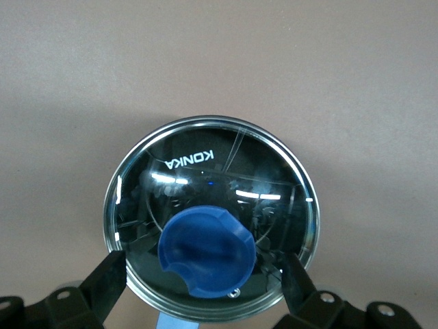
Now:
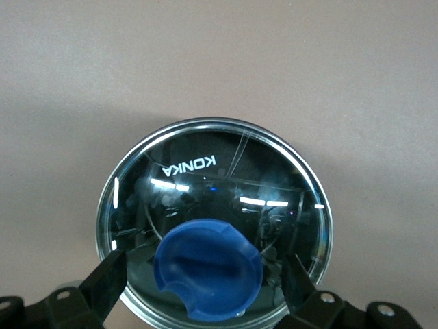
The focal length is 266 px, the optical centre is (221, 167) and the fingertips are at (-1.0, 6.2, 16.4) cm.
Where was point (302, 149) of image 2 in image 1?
[294, 146]
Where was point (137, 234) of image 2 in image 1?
[139, 226]
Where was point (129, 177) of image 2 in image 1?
[132, 172]
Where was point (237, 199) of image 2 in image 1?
[232, 190]
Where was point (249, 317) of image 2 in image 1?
[244, 300]
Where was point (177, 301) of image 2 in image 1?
[178, 285]
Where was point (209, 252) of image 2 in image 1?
[208, 235]
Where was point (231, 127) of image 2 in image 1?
[228, 125]
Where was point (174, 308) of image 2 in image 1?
[174, 293]
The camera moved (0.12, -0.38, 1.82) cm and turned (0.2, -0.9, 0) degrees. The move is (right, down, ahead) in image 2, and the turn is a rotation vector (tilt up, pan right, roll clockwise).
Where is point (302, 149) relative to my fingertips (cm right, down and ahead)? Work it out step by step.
Same point in image 1: (294, 146)
Lens distortion: small
Corrected for the turn = (294, 146) rotated by (-0.2, 0.9, 0) degrees = (298, 147)
Shift in x = 298 - 302 = -4 px, too small to triangulate
Depth by eye: about 26.6 cm
Right of the camera = (x - centre x) * depth / focal length = (302 - 221) * 26.6 / 266 = 8.1 cm
Down from the camera = (y - centre y) * depth / focal length = (149 - 167) * 26.6 / 266 = -1.8 cm
Offset = (right, down, depth) - fingertips = (8.1, -1.8, 26.6) - (-1.0, 6.2, 16.4) = (9.1, -8.0, 10.2) cm
Between the fingers? no
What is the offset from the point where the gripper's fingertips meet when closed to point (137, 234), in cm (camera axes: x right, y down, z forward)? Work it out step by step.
Same point in image 1: (139, 226)
Lens distortion: small
Corrected for the turn = (139, 226) rotated by (-0.2, 0.9, 0) degrees = (143, 227)
Shift in y = 227 - 234 = -7 px, too small to triangulate
Depth by eye: about 20.9 cm
Right of the camera = (x - centre x) * depth / focal length = (137 - 221) * 20.9 / 266 = -6.6 cm
Down from the camera = (y - centre y) * depth / focal length = (234 - 167) * 20.9 / 266 = 5.3 cm
Offset = (right, down, depth) - fingertips = (-6.6, 5.3, 20.9) - (-1.0, 6.2, 16.4) = (-5.6, -0.9, 4.5) cm
Between the fingers? no
